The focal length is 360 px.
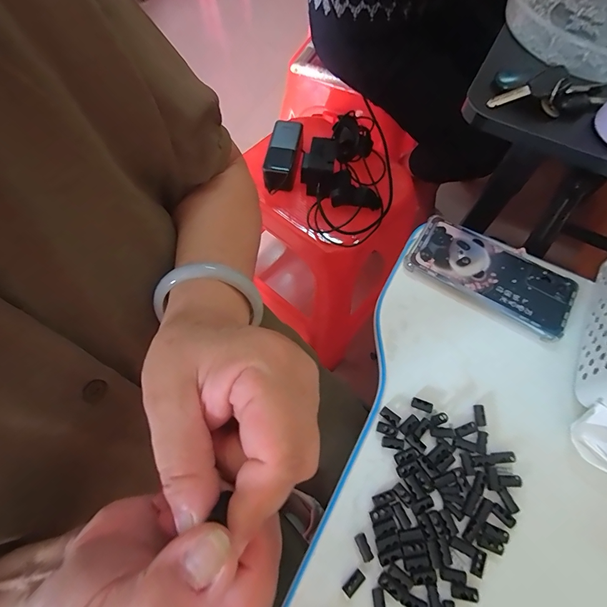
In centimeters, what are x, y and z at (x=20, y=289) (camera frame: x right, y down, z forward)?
(-13.8, -0.7, 17.6)

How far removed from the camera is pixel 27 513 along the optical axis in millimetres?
194

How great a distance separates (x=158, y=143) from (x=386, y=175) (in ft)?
1.75

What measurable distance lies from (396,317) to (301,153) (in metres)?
0.44

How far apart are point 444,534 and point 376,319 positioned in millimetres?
188

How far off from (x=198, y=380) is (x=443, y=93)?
0.78 meters

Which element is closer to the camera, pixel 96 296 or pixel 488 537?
pixel 96 296

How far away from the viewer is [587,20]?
0.42 meters

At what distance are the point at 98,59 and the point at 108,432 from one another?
21.6 cm

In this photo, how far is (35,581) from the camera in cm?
15.4

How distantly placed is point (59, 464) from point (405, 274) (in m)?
0.34

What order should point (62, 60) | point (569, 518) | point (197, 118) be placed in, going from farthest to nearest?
point (569, 518)
point (197, 118)
point (62, 60)

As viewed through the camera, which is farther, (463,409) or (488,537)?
(463,409)

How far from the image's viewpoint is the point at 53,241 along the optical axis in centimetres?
18.5

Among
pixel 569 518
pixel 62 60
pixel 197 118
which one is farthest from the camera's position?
pixel 569 518

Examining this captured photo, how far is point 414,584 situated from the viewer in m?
0.27

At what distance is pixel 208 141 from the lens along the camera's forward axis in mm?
284

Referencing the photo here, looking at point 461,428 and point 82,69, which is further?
point 461,428

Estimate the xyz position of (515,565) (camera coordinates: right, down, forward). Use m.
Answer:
(0.163, 0.201, 0.276)

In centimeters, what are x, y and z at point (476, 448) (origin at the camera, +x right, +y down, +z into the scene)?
(14.9, 12.5, 31.0)

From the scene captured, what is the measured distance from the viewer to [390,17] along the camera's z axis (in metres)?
0.67

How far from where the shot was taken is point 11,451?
7.18 inches

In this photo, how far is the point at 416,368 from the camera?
342 millimetres
